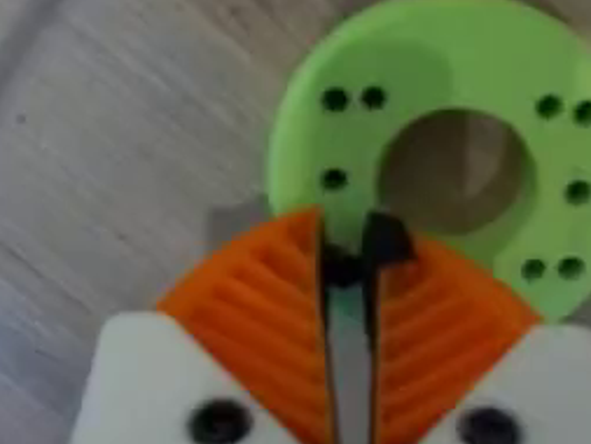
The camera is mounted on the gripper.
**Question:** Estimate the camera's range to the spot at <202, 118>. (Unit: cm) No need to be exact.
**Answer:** 21

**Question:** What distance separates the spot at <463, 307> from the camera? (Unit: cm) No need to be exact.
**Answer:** 17

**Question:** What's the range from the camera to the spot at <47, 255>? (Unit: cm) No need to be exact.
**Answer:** 23

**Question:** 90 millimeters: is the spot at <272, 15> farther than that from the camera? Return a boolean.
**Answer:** true

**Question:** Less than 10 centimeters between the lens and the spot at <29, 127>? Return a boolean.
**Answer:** false

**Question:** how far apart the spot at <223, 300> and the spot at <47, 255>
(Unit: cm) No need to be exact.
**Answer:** 8

